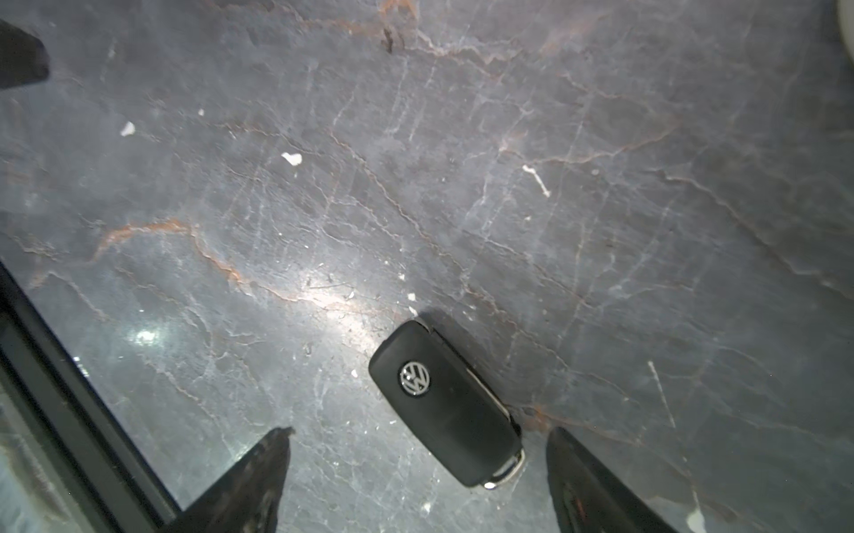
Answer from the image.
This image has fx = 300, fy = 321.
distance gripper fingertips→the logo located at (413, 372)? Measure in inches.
Approximately 1.0 inches.
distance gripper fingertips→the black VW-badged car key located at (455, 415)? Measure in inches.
Approximately 0.9 inches.
